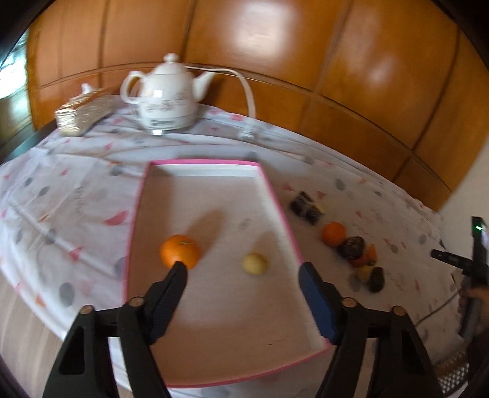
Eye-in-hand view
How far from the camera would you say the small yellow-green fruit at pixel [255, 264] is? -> It's roughly 20.5cm from the lens.
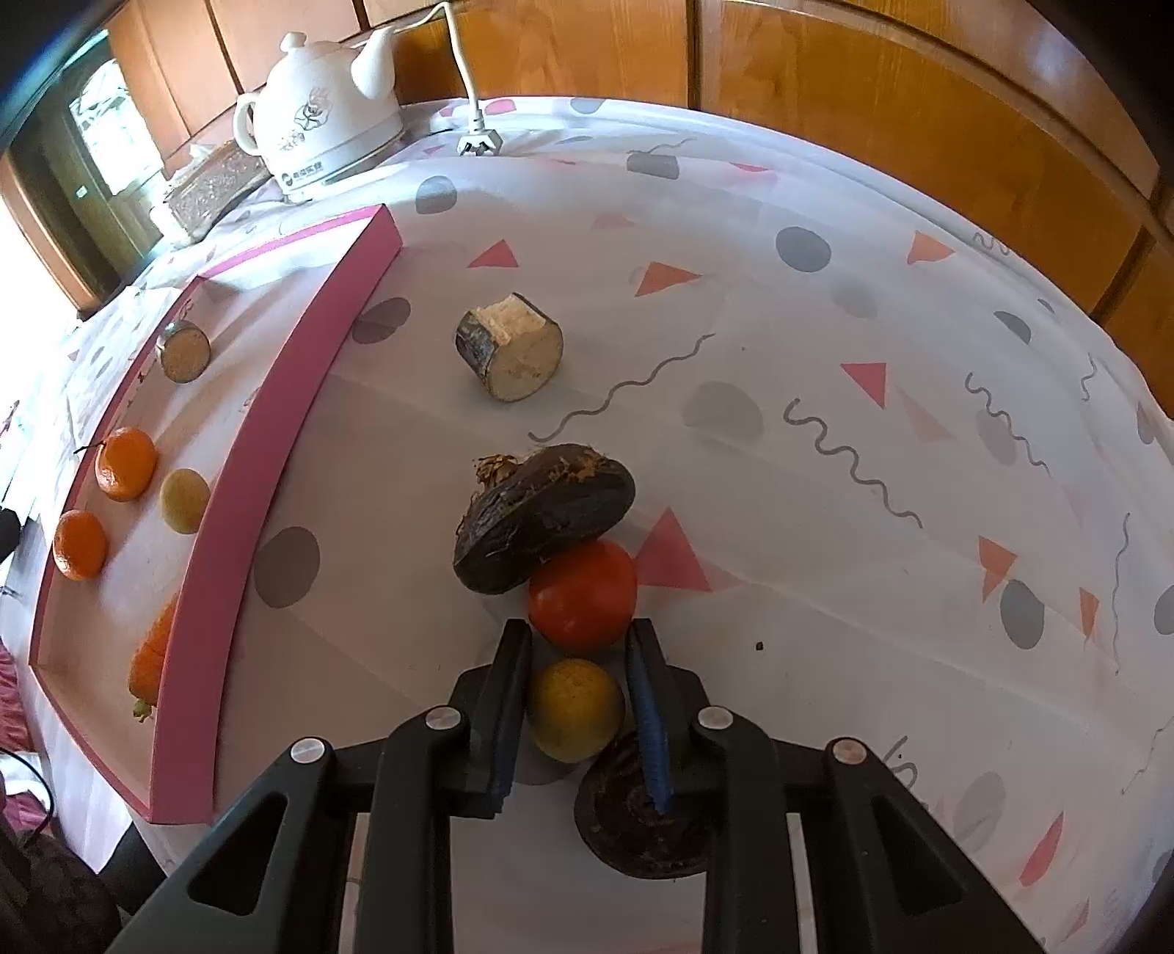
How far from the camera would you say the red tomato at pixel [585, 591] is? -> It's roughly 11.2cm from the lens.
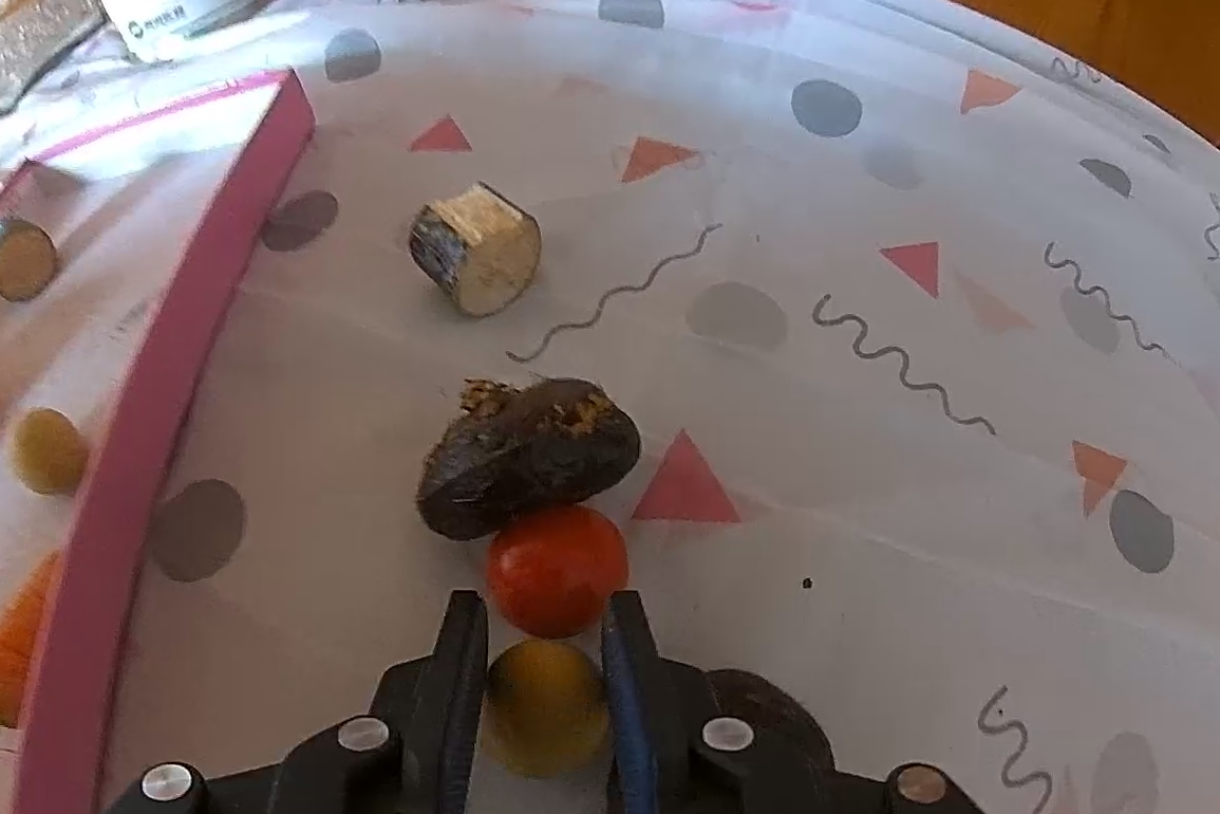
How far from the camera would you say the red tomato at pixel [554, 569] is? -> It's roughly 13.2cm from the lens.
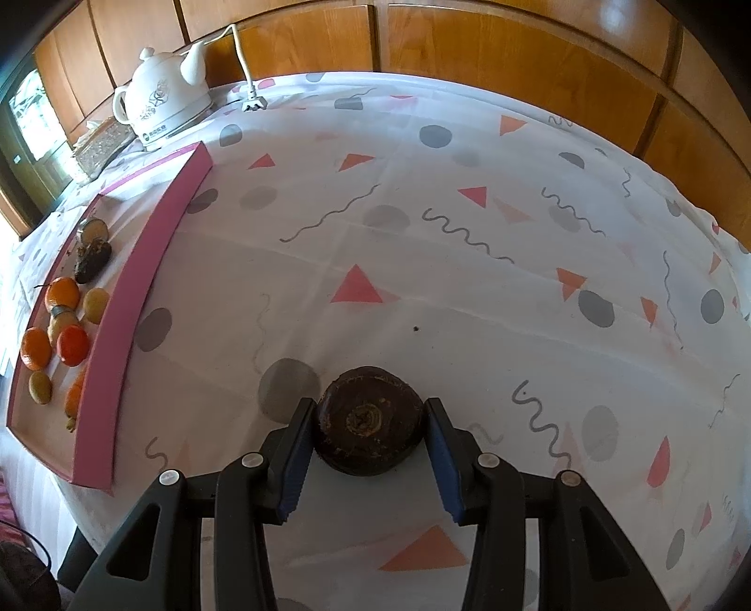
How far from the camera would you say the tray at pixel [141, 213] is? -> It's roughly 21.0cm from the lens.
